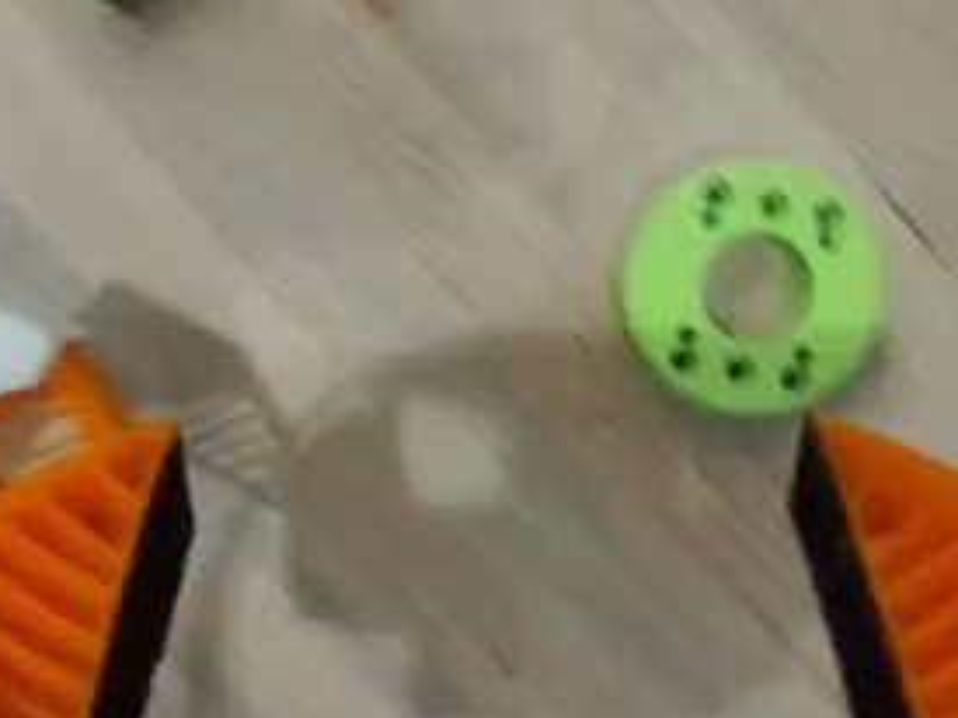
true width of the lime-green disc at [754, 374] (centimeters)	8.8
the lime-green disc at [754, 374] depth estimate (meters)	0.433
